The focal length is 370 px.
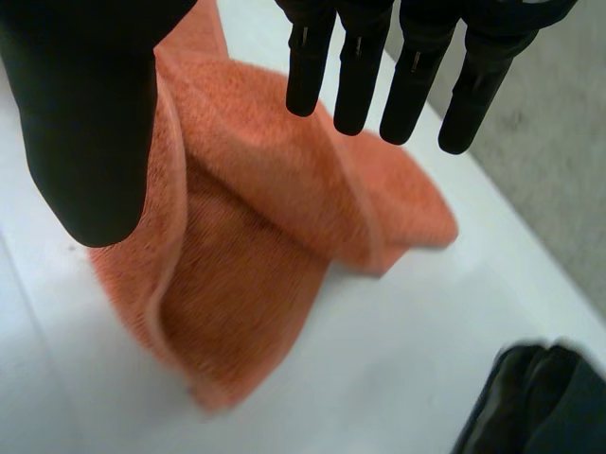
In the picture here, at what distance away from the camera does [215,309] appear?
190 millimetres

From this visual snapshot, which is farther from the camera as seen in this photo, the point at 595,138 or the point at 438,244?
the point at 595,138

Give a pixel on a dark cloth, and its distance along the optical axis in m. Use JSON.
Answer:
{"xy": [529, 397], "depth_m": 0.215}

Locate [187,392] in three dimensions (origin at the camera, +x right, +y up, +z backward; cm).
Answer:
(-4.9, -7.4, -16.3)

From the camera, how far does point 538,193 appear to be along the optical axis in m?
0.491

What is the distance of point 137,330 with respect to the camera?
16.3 centimetres

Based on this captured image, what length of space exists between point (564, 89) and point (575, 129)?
0.050 metres

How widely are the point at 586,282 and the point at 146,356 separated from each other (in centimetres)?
53.8

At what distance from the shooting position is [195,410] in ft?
0.528

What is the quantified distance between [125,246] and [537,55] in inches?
20.56

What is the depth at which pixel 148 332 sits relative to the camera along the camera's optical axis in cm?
16.3

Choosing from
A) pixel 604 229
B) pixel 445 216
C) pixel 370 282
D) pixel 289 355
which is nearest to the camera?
pixel 289 355

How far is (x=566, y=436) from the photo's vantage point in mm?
186

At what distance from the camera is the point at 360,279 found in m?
0.254

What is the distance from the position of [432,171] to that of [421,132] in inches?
3.14

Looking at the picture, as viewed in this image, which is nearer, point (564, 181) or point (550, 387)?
point (550, 387)

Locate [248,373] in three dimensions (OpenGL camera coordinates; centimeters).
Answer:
(-2.5, -7.3, -18.1)

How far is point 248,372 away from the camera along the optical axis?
18.1 centimetres
